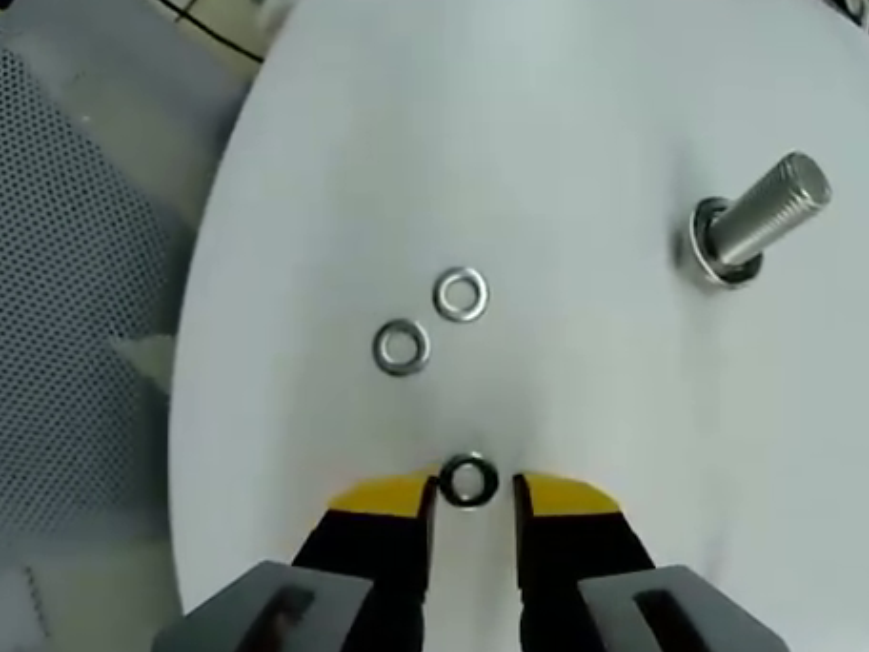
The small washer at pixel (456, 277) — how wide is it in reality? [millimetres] 19mm.
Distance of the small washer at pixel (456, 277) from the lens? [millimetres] 138mm.
